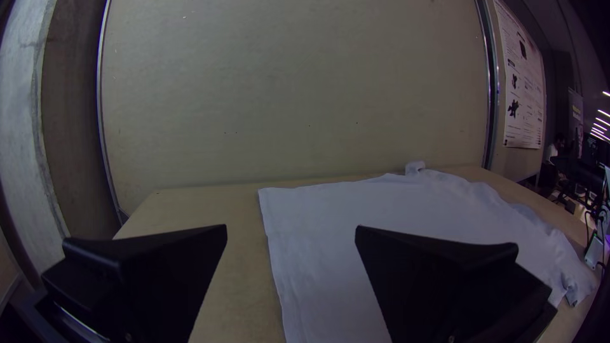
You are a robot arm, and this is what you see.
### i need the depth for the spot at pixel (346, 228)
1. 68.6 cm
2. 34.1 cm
2

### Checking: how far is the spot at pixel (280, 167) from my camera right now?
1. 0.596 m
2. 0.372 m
1

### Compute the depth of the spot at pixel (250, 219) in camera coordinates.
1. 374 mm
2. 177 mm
1

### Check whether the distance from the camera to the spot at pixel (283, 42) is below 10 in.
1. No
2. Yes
1

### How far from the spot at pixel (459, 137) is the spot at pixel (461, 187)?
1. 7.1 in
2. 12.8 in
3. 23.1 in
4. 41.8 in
2

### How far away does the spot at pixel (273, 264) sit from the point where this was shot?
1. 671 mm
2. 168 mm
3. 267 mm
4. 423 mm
3

